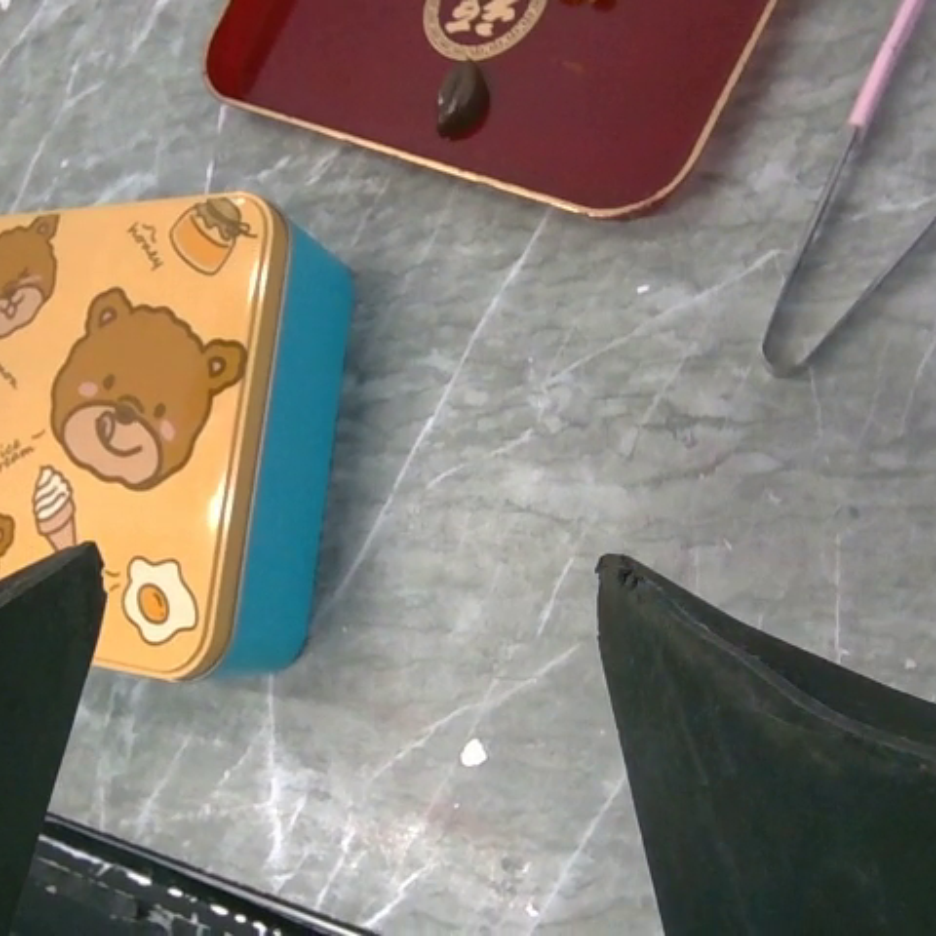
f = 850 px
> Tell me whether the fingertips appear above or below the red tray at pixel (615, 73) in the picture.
below
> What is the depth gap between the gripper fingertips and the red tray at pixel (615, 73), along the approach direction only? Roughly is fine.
about 25 centimetres
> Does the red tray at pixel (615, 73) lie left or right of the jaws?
right
